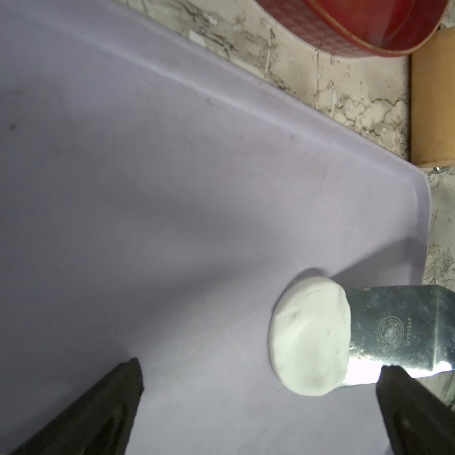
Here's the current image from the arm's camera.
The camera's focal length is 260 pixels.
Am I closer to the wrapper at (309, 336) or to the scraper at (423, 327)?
the wrapper
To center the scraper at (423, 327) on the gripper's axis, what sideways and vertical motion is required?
right 10.8 cm, down 3.9 cm
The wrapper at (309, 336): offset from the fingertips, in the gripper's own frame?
right 2.9 cm, down 2.7 cm, forward 4.3 cm
